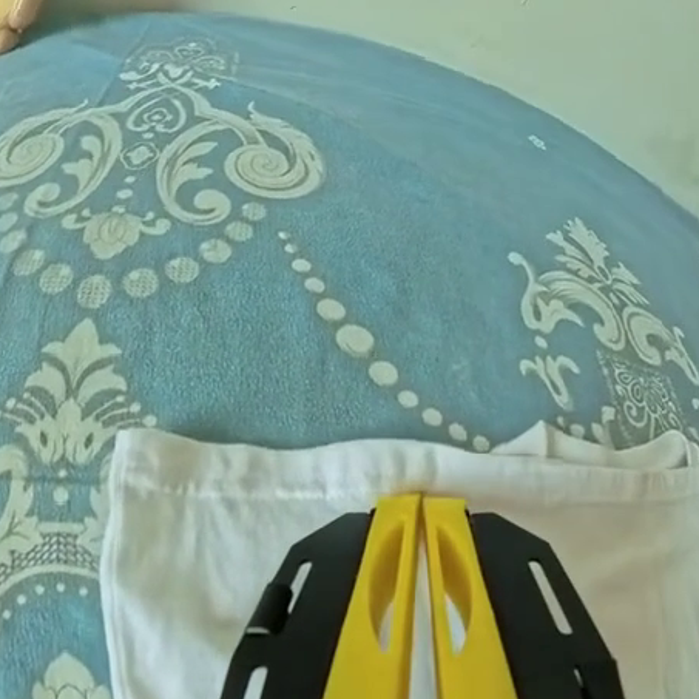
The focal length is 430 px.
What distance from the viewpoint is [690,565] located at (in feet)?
0.84

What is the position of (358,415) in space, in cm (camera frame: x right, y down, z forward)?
(0.5, 3.8, 25.1)

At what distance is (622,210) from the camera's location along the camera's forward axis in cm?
59.2

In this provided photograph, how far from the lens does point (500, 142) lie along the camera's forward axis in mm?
531

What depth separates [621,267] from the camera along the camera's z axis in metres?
0.48

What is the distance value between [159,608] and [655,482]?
0.36 metres

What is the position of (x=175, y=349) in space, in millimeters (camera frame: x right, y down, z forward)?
(-98, -5, 244)

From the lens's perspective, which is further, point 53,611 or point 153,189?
point 153,189

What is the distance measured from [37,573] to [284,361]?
0.562 feet

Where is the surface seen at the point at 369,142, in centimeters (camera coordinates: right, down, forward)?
(1.3, -20.4, 42.2)

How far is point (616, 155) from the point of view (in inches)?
29.59

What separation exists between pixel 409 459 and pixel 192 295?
0.16 metres

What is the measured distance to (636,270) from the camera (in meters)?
0.50

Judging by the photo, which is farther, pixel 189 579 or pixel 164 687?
pixel 189 579

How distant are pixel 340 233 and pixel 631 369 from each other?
29.9 cm

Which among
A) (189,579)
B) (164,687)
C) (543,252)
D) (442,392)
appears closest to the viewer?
(164,687)

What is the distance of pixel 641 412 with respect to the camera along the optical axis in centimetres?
34.7

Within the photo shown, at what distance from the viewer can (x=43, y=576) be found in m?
0.16

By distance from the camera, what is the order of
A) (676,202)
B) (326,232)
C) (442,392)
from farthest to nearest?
(676,202)
(326,232)
(442,392)

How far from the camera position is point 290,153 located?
37.7 cm

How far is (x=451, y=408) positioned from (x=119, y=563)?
0.21 metres

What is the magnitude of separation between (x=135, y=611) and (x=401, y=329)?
0.751 ft

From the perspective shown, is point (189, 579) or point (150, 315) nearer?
point (189, 579)
